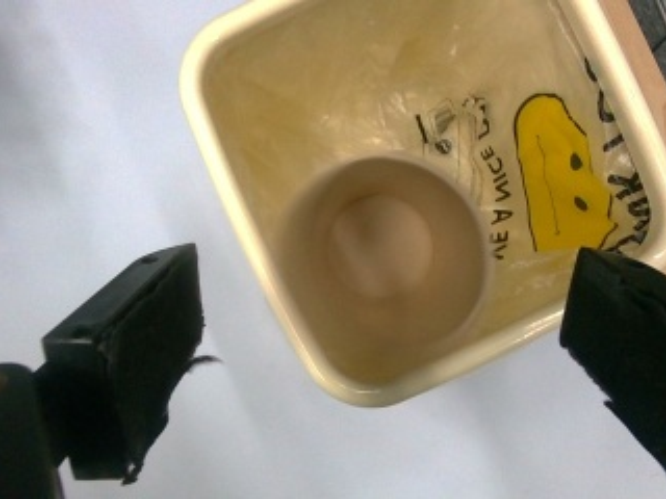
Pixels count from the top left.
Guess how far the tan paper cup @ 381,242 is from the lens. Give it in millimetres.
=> 296 millimetres.
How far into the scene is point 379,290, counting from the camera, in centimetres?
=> Roughly 29.5 centimetres from the viewpoint.
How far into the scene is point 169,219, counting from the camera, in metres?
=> Approximately 0.305 metres.
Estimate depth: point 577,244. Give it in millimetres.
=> That's 219 millimetres.
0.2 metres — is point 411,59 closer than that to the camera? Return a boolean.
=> false
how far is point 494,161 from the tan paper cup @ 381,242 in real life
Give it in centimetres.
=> Around 8.5 centimetres, point to point.
